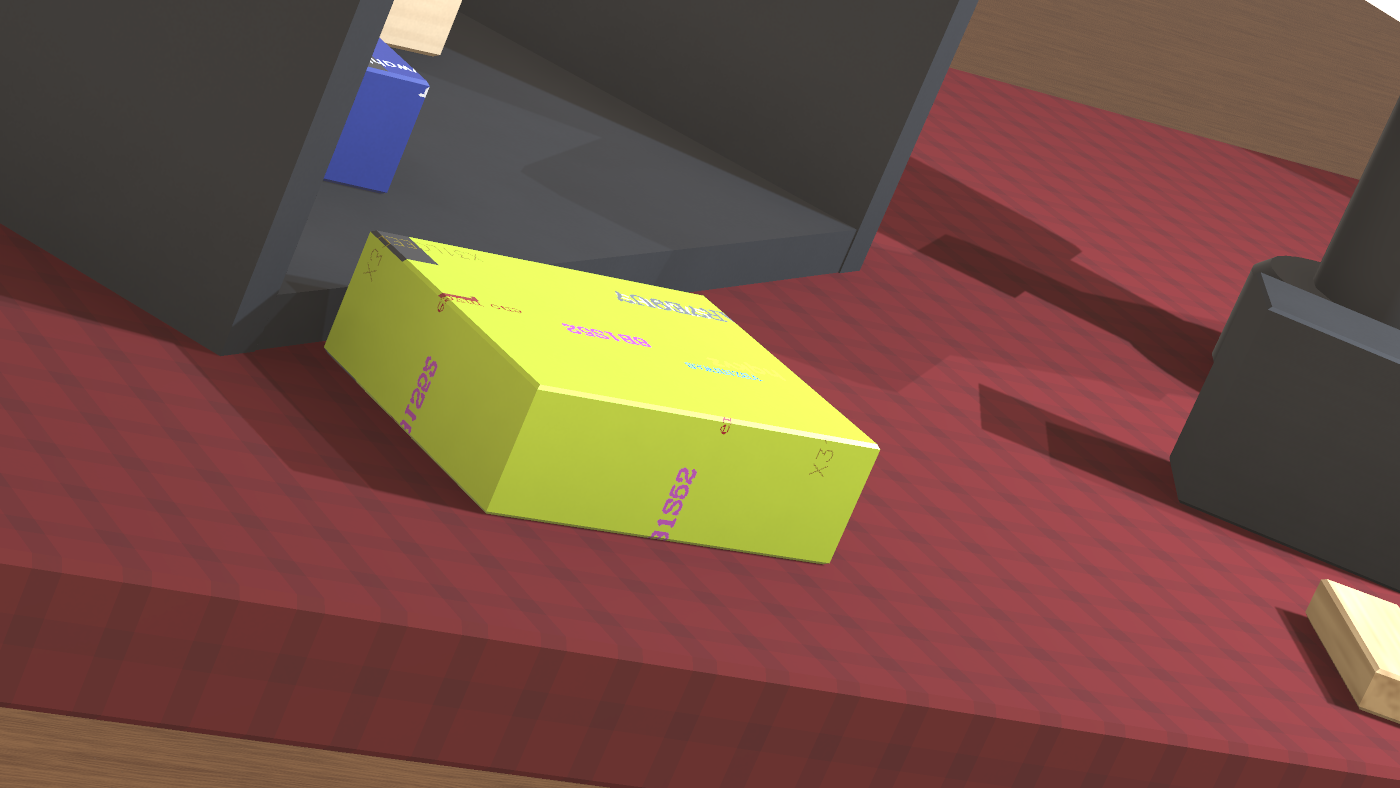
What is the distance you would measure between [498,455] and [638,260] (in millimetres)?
184

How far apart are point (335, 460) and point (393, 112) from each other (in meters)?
0.151

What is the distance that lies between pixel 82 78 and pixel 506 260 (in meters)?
0.098

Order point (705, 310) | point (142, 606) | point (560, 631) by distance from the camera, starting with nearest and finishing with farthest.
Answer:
1. point (142, 606)
2. point (560, 631)
3. point (705, 310)

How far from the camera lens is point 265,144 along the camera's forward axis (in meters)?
0.821

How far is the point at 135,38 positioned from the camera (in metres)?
0.834

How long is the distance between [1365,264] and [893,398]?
0.630 ft

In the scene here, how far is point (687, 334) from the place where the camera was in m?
0.873

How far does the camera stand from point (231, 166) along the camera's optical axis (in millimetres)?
825

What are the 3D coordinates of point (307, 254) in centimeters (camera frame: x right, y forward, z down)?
(-8.4, 87.3, -3.0)

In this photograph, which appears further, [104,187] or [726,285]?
[726,285]

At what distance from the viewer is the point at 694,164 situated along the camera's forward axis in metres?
1.086

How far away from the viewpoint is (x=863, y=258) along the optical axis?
1.103 metres

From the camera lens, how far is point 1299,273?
1.155 meters

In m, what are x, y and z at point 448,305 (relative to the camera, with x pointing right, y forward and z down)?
(-0.051, 0.826, -0.018)

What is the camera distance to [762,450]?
2.744 feet
